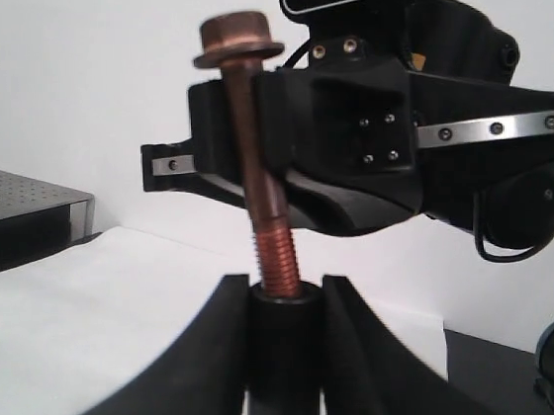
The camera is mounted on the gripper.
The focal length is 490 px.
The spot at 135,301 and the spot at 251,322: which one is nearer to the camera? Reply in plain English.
The spot at 251,322.
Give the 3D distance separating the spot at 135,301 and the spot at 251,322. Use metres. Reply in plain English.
Around 0.553 m.
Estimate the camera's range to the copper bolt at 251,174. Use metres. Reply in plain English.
Estimated at 0.106 m.
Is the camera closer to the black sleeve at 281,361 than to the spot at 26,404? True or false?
true
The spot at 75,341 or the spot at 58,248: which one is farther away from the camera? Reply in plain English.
The spot at 58,248 is further away.
